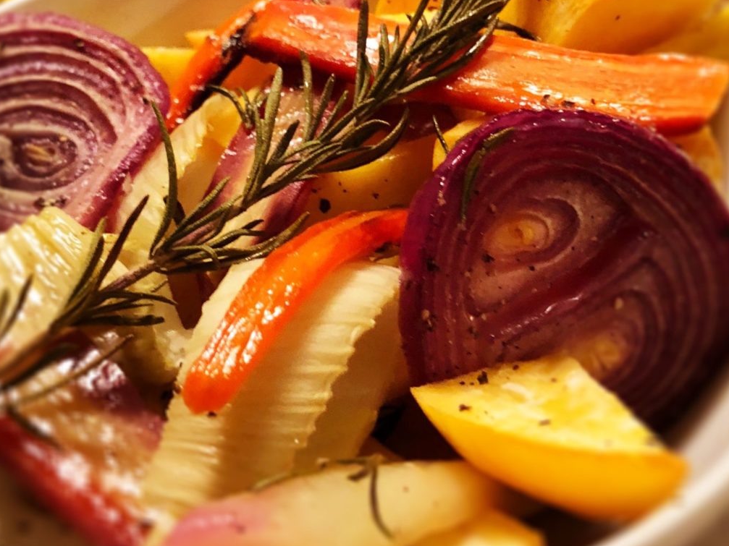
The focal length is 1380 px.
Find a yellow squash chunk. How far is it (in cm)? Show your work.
Position in the image: (554, 437)
Opposite edges: (415, 387), (677, 487)
Span in the image = √((677 - 415)² + (487 - 387)²) = 280 px
Physical span ≈ 4.3 cm
Distance = focal length × physical span / span in the image = 1380 × 4.3 / 280 = 21.2 cm
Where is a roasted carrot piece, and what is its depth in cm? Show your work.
Position in the image: (513, 71)
Opposite edges: (246, 33), (722, 100)
Span in the image = √((722 - 246)² + (100 - 33)²) = 481 px
Physical span ≈ 8.8 cm
Distance = focal length × physical span / span in the image = 1380 × 8.8 / 481 = 25.2 cm
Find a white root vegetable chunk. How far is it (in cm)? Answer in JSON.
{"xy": [331, 523], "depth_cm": 20.6}
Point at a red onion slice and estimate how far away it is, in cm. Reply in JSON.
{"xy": [574, 258], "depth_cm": 23.2}
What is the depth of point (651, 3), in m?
0.27
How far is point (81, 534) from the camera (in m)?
0.21
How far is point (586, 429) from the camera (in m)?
0.21
